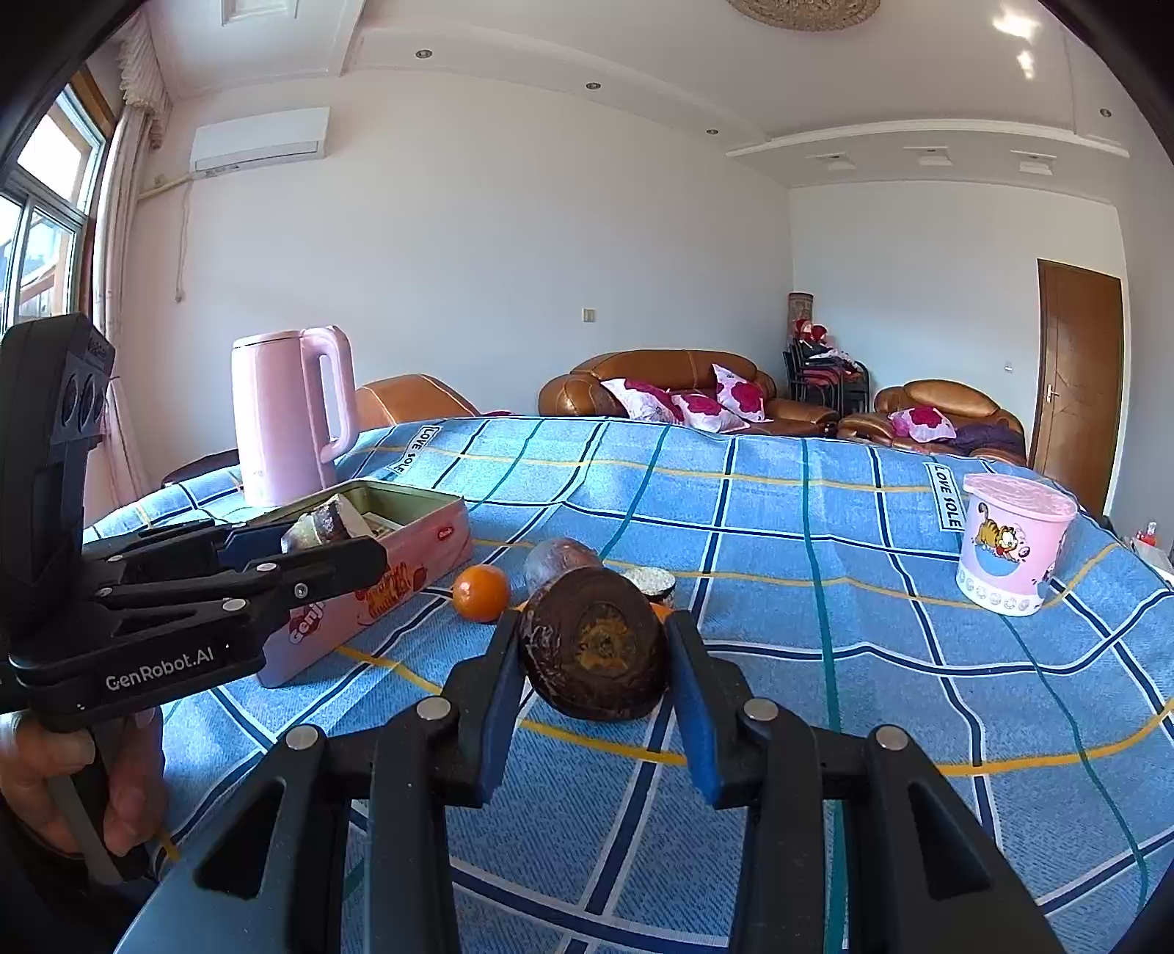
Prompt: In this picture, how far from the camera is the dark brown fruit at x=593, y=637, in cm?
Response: 10.2 cm.

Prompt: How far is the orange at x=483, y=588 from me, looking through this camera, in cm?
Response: 25.2 cm.

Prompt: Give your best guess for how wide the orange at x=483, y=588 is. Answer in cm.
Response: 3.4 cm.

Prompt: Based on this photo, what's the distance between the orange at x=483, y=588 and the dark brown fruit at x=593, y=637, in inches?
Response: 6.4 in.

